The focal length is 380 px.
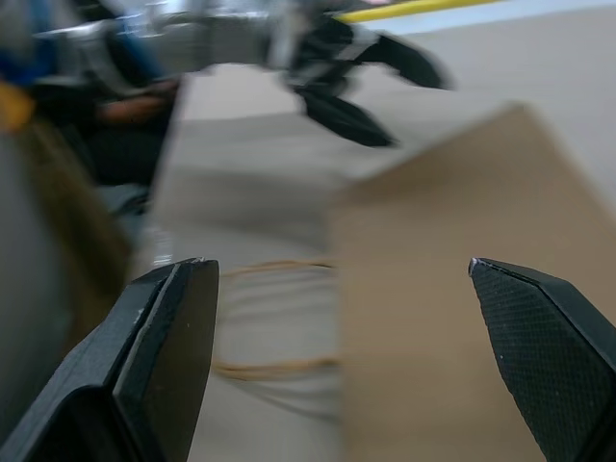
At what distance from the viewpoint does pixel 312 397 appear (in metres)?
0.197

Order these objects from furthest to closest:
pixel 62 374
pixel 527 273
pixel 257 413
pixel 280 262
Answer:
pixel 280 262 > pixel 257 413 > pixel 527 273 > pixel 62 374

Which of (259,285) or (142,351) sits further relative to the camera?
(259,285)

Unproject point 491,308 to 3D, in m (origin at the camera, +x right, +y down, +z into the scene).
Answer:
(0.046, 0.019, 0.092)

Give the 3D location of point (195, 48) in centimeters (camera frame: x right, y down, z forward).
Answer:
(-8.4, -14.3, 29.4)

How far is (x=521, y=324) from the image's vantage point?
7.9cm

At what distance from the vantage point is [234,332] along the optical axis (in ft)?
0.775

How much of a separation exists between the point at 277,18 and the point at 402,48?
0.323ft

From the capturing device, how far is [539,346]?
0.239 feet

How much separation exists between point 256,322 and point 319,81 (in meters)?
0.184

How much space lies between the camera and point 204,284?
8.7cm

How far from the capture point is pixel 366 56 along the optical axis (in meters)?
0.290

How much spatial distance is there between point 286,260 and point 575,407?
219mm

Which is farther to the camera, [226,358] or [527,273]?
[226,358]

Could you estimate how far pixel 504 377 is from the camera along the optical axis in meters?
0.087

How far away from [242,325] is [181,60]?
21.4 cm

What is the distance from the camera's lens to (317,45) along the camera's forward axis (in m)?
0.281

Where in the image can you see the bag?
[452,242]
